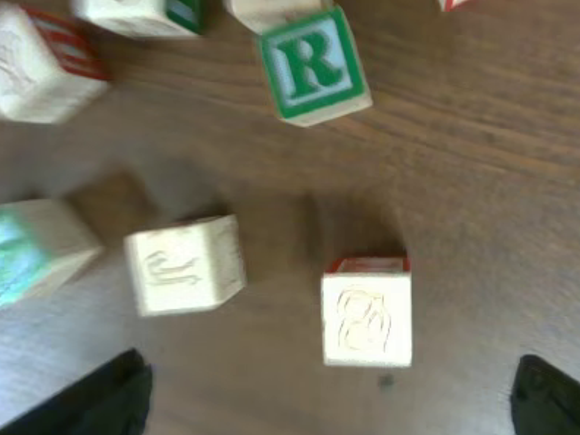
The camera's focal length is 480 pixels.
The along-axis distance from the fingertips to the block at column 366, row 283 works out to 5.9 cm.
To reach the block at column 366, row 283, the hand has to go right.
